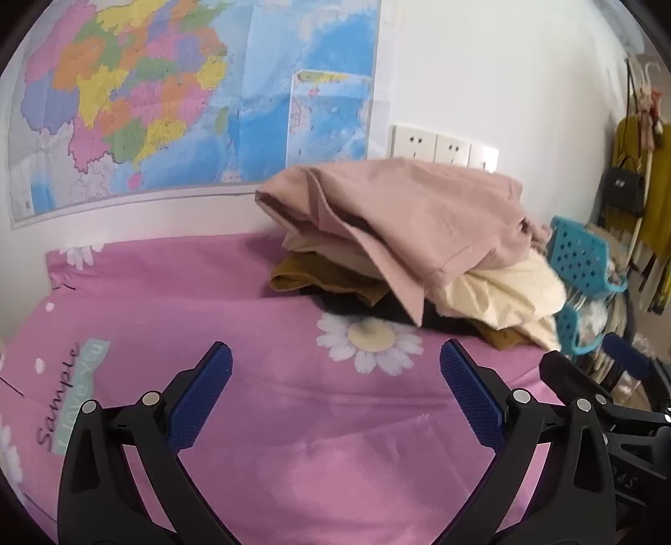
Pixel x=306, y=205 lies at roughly 10.7 in from the camera.
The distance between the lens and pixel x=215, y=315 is 13.1 in.
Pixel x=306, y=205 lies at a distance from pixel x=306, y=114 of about 6.8 in.
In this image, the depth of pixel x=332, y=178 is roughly 9.8 in.
